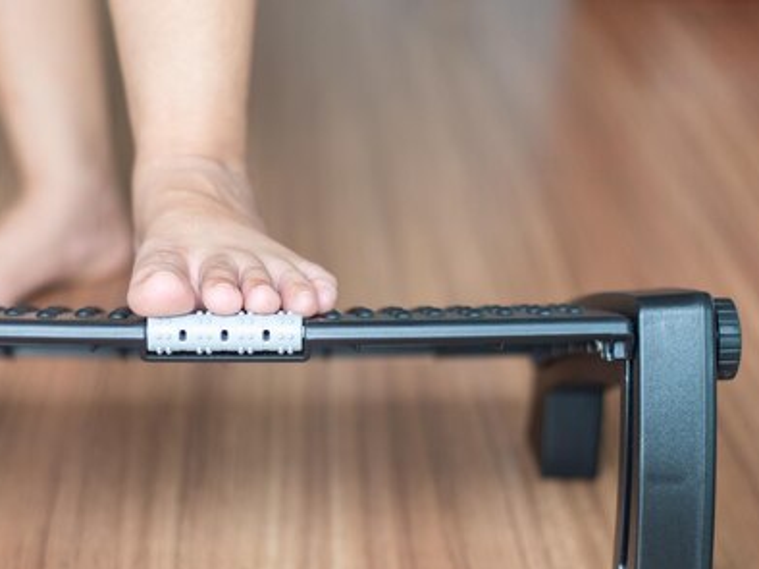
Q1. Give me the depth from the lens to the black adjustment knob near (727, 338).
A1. 113.8 cm.

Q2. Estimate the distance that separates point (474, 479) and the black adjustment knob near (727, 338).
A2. 28.9 cm.

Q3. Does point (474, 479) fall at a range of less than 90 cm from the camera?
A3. Nope.

